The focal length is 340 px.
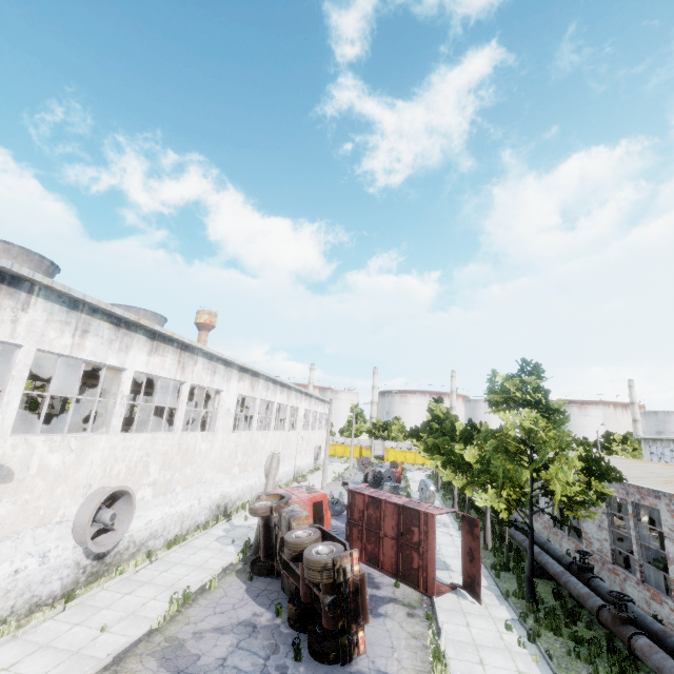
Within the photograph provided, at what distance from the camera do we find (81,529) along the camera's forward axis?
11.7 meters

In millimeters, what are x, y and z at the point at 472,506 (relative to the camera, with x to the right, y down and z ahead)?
(12361, 15439, 30781)

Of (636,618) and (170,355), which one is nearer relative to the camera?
(636,618)

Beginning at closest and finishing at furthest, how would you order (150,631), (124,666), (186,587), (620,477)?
(124,666) → (150,631) → (186,587) → (620,477)

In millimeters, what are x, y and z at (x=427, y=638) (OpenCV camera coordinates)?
(2872, 9625, 10750)

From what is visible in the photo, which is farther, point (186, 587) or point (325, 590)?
point (186, 587)

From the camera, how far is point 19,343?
9930mm

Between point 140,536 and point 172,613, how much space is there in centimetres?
508

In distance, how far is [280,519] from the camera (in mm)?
13555

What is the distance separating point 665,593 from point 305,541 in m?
15.0

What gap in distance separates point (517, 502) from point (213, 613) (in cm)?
1275

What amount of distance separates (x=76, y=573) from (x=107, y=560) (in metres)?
1.40

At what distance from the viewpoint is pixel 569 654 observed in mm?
10656

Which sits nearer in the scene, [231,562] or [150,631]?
[150,631]

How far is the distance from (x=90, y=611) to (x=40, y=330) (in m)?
9.21

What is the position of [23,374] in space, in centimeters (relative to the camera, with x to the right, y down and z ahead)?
(-936, 112, 1007)

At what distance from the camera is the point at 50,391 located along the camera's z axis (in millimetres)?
11000

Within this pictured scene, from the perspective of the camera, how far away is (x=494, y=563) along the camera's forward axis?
58.3 feet

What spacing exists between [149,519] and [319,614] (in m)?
9.24

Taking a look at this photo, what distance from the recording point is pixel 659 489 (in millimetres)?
13109

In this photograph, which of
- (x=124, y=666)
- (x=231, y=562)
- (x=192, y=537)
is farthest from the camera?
(x=192, y=537)

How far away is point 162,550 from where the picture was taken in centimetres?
1564

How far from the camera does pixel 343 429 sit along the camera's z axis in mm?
78750
